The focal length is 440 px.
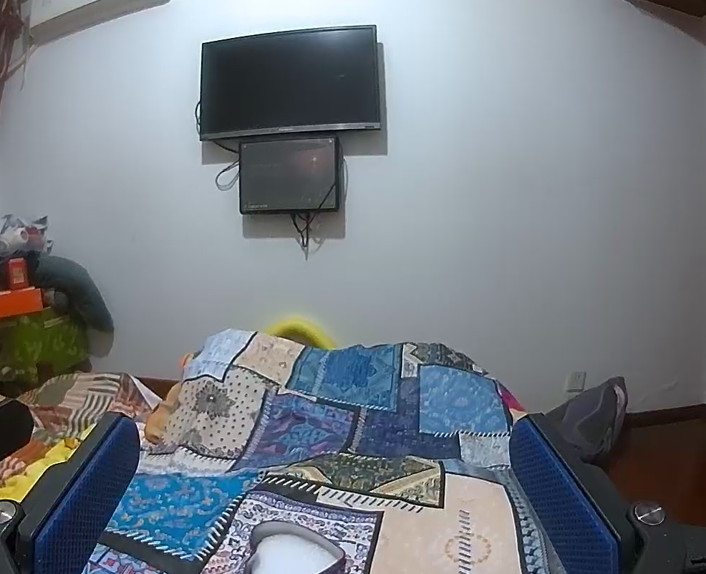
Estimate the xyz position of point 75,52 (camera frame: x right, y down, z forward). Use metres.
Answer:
(-1.399, -1.226, 1.715)

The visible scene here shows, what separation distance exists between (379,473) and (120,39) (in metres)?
2.176

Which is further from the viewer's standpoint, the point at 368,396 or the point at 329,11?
the point at 329,11

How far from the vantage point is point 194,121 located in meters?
1.726

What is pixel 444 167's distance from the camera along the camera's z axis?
1.673 metres

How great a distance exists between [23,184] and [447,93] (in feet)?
6.990

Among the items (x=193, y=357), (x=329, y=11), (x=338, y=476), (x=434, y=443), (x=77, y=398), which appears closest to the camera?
(x=338, y=476)

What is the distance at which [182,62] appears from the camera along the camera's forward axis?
1.691 metres

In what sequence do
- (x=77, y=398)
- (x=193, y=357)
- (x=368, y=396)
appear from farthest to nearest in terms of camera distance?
(x=77, y=398) > (x=193, y=357) > (x=368, y=396)

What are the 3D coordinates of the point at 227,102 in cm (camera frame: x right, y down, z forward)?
(-49.8, -75.2, 163.3)

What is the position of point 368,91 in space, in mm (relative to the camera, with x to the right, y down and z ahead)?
(68, -752, 1591)

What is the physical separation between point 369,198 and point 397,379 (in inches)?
35.18

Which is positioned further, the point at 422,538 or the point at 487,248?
the point at 487,248

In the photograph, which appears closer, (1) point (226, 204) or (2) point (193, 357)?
(2) point (193, 357)

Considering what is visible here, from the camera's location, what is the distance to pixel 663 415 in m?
1.745

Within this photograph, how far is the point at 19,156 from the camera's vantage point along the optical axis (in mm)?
1805

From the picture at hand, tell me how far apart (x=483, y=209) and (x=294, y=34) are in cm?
103.5

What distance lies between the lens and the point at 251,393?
0.922 meters

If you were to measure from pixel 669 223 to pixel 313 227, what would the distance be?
159.4 centimetres

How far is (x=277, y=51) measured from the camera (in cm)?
159.1

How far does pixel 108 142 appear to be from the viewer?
176.5 centimetres

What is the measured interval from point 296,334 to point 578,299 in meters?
1.202

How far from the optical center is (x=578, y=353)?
1.743 m
